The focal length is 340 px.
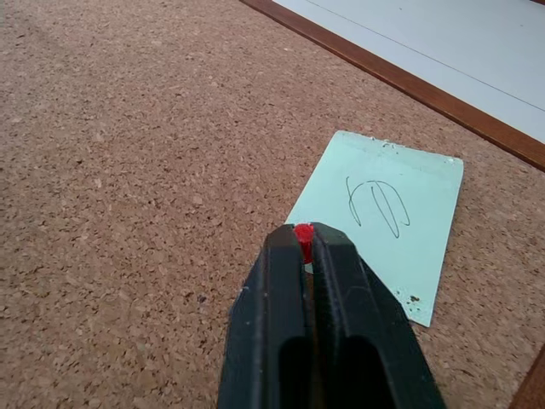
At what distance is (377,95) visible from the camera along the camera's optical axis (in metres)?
0.173

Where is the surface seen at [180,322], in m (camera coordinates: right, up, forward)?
(-0.023, -0.031, 0.088)

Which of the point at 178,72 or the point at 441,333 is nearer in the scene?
the point at 441,333

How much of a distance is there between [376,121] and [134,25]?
0.508 ft

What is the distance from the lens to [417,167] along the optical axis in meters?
0.136

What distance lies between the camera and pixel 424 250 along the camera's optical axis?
0.356 ft

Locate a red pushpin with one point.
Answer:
[303, 239]

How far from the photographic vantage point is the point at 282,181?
0.412 ft

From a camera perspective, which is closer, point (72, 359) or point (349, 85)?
point (72, 359)

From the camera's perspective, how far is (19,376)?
0.077m

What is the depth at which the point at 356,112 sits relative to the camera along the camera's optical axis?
16.0cm

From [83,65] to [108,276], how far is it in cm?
12.5

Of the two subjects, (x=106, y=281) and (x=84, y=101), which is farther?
(x=84, y=101)

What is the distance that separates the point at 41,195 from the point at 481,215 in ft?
0.511

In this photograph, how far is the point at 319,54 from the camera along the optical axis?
7.75 inches

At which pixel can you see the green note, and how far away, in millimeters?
(383, 227), 114 millimeters

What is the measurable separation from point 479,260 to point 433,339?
0.118ft

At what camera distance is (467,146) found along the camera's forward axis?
15.1cm

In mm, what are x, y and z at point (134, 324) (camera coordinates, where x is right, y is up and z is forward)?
(-35, -31, 87)
